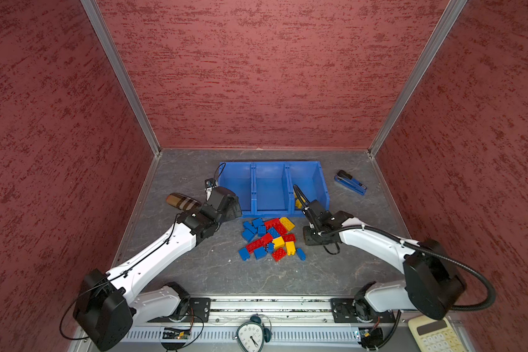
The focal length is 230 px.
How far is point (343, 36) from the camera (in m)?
0.819
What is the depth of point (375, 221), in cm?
98.0
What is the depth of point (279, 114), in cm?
108.8
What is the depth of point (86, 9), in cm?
74.8
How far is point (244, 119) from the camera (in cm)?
111.6
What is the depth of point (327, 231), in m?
0.632
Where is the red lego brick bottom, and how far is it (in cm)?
(278, 255), 86.1 cm
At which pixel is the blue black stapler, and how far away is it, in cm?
(345, 179), 107.6 cm
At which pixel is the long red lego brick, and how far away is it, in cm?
(268, 238), 88.9 cm
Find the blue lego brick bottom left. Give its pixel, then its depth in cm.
(243, 253), 88.2 cm
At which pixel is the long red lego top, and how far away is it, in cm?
(276, 223), 94.5 cm
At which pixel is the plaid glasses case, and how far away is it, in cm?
(179, 201), 99.0 cm
